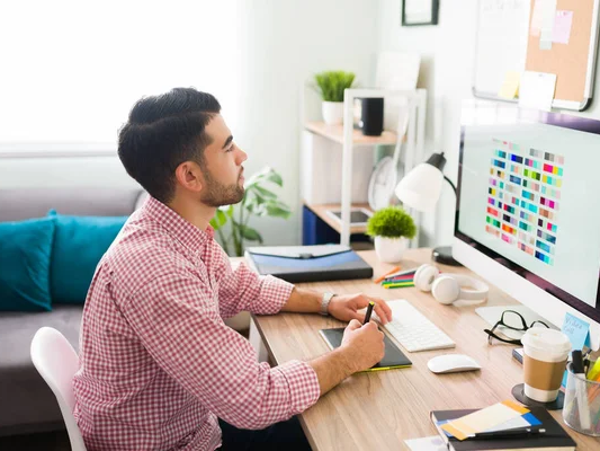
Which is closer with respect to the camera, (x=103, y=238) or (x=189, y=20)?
(x=103, y=238)

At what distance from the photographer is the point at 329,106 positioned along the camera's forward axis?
283 centimetres

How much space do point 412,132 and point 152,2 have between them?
138cm

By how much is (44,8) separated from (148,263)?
217cm

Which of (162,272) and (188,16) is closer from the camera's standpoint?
(162,272)

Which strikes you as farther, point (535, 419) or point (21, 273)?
point (21, 273)

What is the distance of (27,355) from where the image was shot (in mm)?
2104

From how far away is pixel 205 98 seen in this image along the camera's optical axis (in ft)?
4.29

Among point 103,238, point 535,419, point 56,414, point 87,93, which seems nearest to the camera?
point 535,419

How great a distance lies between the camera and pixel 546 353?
1.16 m

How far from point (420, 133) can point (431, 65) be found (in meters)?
0.27

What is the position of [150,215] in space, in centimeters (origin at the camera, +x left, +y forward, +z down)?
(30, 131, -2)

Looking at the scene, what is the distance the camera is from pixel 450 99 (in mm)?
2344

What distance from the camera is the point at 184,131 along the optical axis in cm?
127

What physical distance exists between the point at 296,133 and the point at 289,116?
0.09m

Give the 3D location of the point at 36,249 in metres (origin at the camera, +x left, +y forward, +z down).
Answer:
(1.00, 2.44, 0.09)

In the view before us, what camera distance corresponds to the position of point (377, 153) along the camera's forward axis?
9.73ft

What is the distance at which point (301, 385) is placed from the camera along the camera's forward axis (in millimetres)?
1175

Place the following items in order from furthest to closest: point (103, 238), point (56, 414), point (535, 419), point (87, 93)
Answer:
point (87, 93)
point (103, 238)
point (56, 414)
point (535, 419)

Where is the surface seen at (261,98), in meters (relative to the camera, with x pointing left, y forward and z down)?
(0.19, 3.17, -0.62)

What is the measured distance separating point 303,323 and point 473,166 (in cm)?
59

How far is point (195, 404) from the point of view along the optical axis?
1329mm

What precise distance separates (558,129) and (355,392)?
65 centimetres
